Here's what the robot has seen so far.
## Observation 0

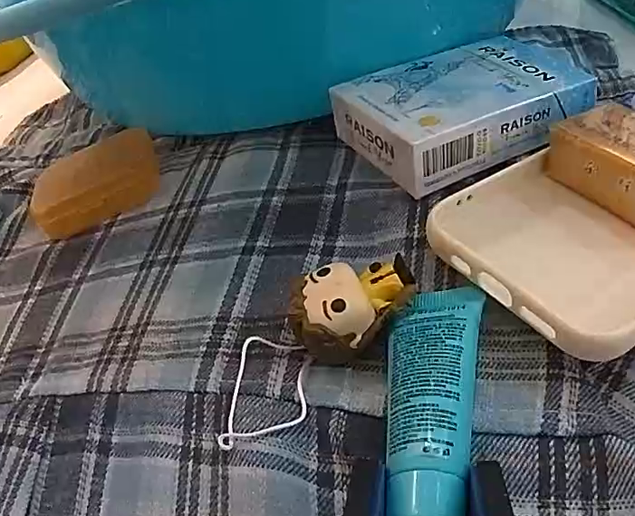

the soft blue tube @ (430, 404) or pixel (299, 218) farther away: pixel (299, 218)
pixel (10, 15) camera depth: 0.170 meters
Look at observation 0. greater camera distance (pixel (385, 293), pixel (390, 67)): pixel (390, 67)
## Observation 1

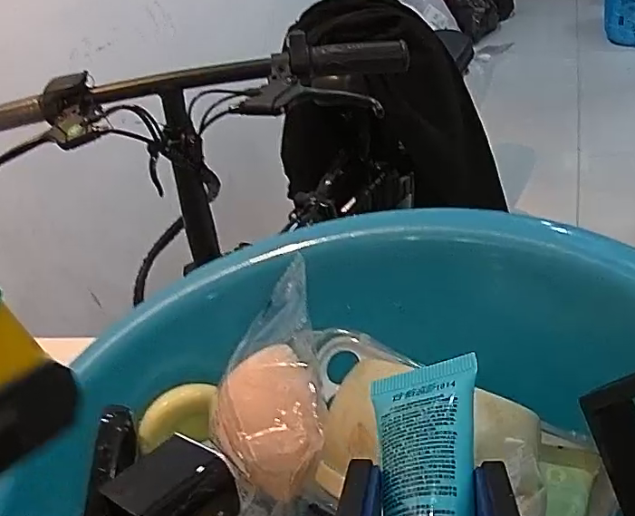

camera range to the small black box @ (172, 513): 0.162 meters
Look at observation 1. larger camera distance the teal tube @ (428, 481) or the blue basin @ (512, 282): the blue basin
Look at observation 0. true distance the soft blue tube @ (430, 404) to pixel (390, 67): 0.143 meters
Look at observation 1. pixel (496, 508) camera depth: 0.093 meters
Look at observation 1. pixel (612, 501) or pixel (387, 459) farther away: pixel (612, 501)
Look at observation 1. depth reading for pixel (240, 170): 1.431 meters
